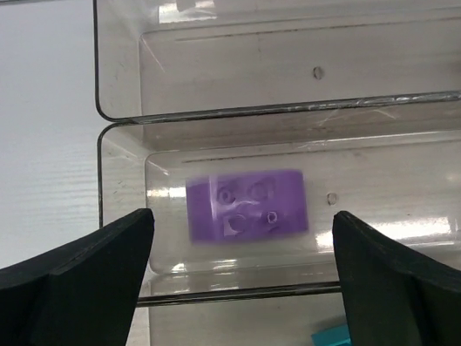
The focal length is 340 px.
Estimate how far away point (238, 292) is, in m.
0.142
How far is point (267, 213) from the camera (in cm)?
20.2
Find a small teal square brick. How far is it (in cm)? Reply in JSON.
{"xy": [332, 342], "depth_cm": 17.4}
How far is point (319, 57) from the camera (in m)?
0.215
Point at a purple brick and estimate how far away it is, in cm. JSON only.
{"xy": [249, 206], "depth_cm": 20.3}
